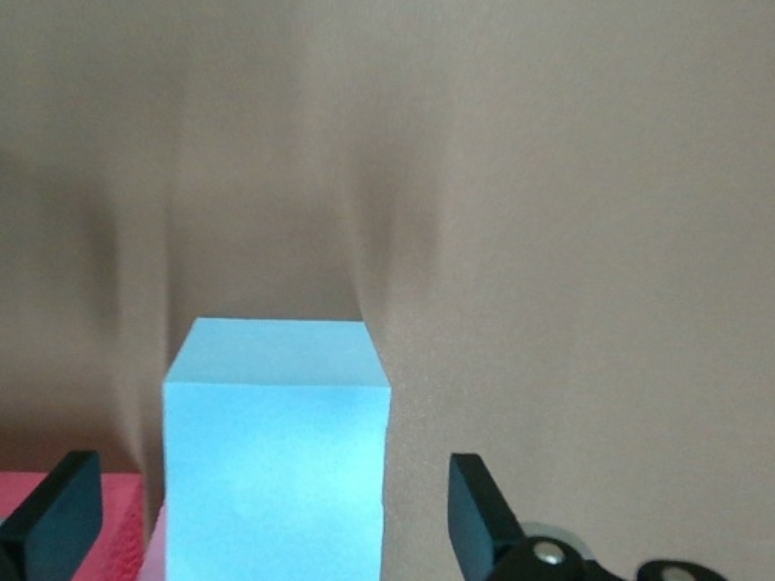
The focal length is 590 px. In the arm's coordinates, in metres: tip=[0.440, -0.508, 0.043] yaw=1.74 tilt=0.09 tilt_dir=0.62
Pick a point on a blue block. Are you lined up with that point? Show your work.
Blue block: pixel (277, 408)
Going straight down, the gripper lands at: (274, 487)
Gap right in the picture ≈ 0.002 m
Gap up in the picture ≈ 0.027 m
Picture right, in the arm's axes = (cos(yaw), sin(yaw)) = (cos(1.74), sin(1.74)) = (-0.168, 0.986)
Picture up, in the arm's axes = (-sin(yaw), cos(yaw)) = (-0.986, -0.168)
Move = gap right · picture right + gap up · picture up = 0.002 · (-0.168, 0.986) + 0.027 · (-0.986, -0.168) = (-0.027, -0.003) m
Goal = tip + move = (0.440, -0.508) + (-0.027, -0.003) = (0.413, -0.511) m
Distance to move = √((-0.027)² + (-0.003)²) = 0.027 m
Lined up (within 0.02 m)? 0.027 ≥ 0.02, so no
